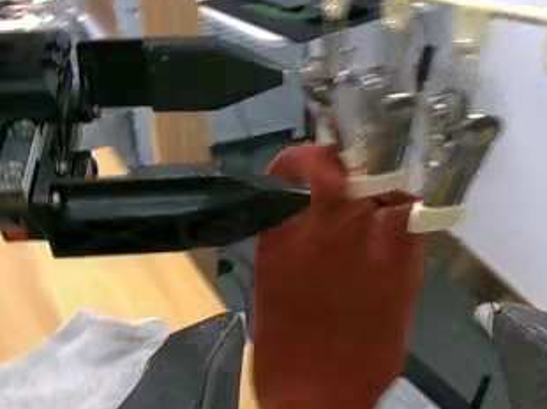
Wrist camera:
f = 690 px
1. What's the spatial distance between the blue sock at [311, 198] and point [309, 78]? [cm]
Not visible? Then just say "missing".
missing
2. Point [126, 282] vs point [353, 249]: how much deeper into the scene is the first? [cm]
21.7 centimeters
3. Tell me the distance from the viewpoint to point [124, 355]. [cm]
42.9 centimeters
